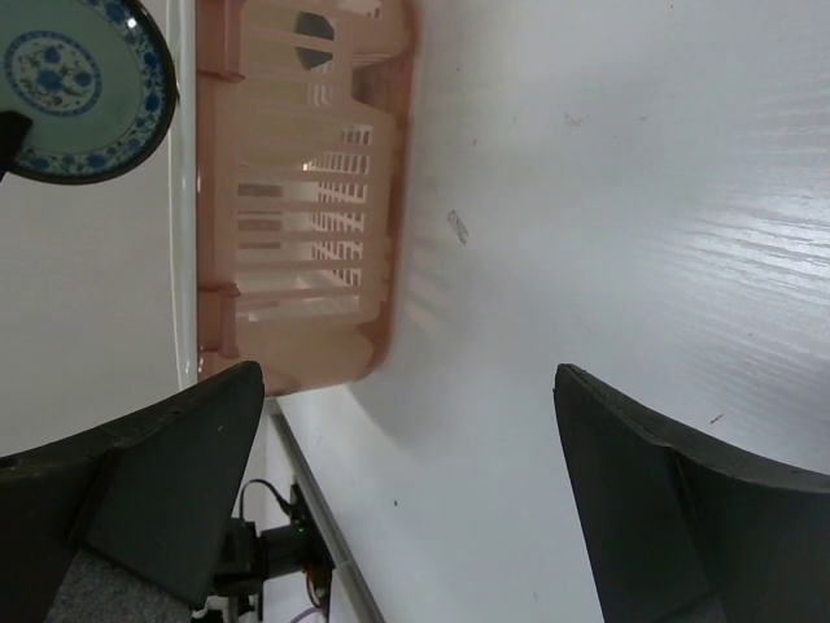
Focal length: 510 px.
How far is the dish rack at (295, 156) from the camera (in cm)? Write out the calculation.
True span ≈ 14.3 cm
Edge pixels: (197, 197), (389, 197)
Apparent span = 389 − 197 = 192 px
Depth = focal length × true span / apparent span = 510 × 14.3 / 192 = 38.0 cm
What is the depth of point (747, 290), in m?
0.175
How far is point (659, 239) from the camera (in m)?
0.206
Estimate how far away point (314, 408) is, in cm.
67.9
